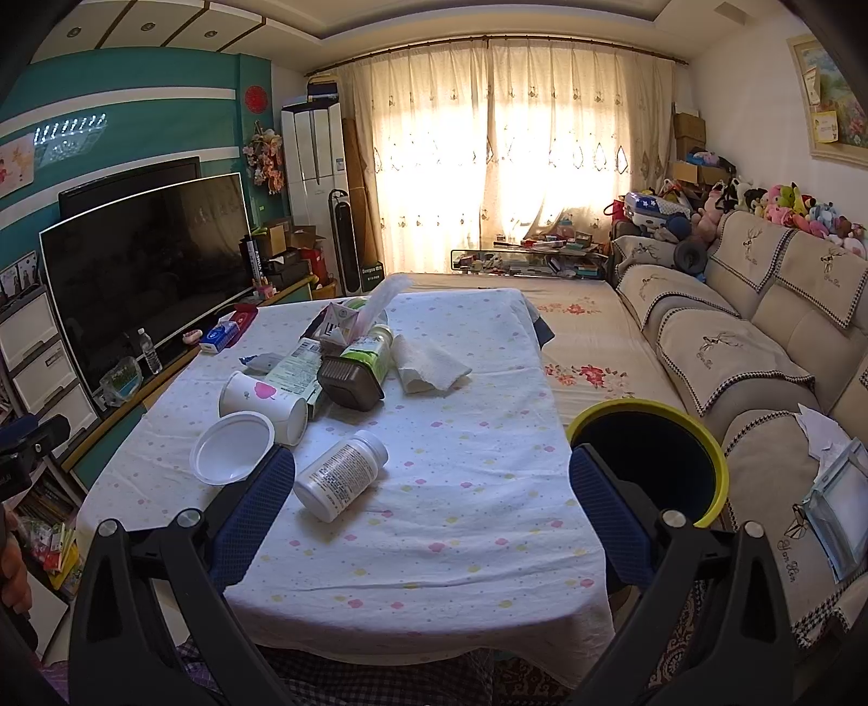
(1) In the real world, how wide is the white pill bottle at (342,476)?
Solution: Approximately 4.6 centimetres.
